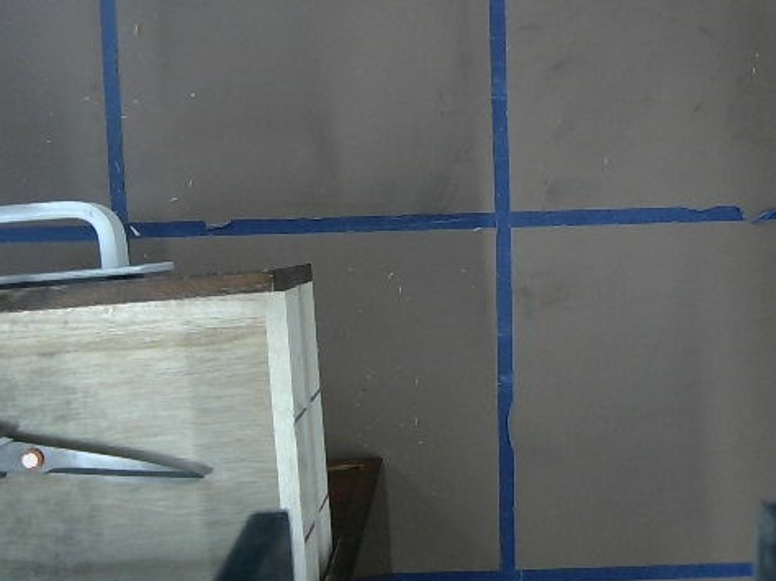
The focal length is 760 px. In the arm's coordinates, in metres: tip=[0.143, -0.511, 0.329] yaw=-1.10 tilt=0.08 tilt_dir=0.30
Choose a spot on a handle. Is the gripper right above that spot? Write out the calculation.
Handle: at (95, 215)
Where the gripper would land: (479, 329)
Offset right in the picture ≈ -0.167 m
Offset up in the picture ≈ 0.074 m
Picture right, in the arm's axes = (cos(yaw), sin(yaw)) = (cos(-1.10), sin(-1.10)) = (0.454, -0.891)
Picture up, in the arm's axes = (-sin(yaw), cos(yaw)) = (0.891, 0.454)
Move = offset right × picture right + offset up × picture up = -0.167 × (0.454, -0.891) + 0.074 × (0.891, 0.454) = (-0.010, 0.182) m
New position = tip + move = (0.143, -0.511) + (-0.010, 0.182) = (0.133, -0.329) m
Length of the move = √((-0.010)² + 0.182²) = 0.182 m
Lined up (within 0.02 m)? 0.182 ≥ 0.02, so no
